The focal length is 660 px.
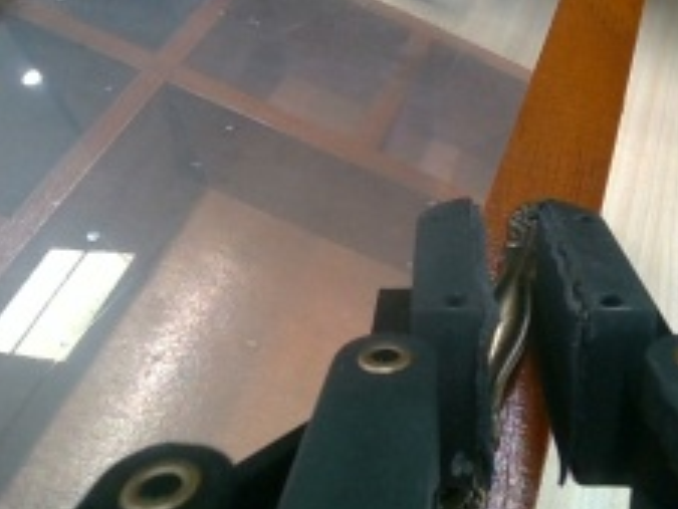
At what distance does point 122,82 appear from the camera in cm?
19.6

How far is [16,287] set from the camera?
6.08 inches

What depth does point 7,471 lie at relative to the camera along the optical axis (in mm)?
121

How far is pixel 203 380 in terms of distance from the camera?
136 mm

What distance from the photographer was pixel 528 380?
3.74 inches

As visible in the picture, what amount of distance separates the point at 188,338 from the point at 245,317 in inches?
0.49

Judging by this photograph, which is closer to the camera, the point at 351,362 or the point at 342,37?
the point at 351,362

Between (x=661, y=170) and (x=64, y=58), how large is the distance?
249 mm

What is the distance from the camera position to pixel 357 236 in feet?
0.54

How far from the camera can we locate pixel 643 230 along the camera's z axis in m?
0.27

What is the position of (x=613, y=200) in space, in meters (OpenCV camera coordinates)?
(0.122, -0.024, 0.277)

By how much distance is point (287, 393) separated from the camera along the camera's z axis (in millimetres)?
133

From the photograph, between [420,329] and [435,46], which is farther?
[435,46]

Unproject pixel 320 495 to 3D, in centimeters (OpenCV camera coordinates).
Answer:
(-0.1, 2.0, 5.6)

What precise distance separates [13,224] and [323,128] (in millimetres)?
79

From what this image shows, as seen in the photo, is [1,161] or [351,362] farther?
[1,161]

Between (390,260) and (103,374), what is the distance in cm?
6.6

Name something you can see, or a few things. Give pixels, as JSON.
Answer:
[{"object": "small brass latch", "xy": [504, 311]}, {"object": "glass-paned lid", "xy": [179, 155]}]
